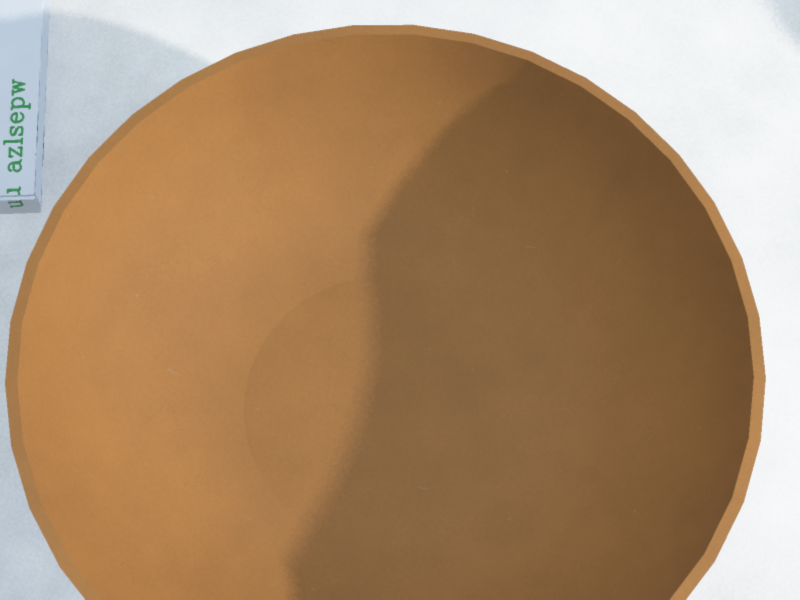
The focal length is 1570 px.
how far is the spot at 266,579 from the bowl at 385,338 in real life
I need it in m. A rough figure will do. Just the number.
0.08
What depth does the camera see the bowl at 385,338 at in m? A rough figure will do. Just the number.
0.44
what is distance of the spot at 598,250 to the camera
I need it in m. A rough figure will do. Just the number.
0.43
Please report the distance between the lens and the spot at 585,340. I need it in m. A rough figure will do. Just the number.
0.43
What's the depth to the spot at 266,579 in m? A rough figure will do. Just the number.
0.41
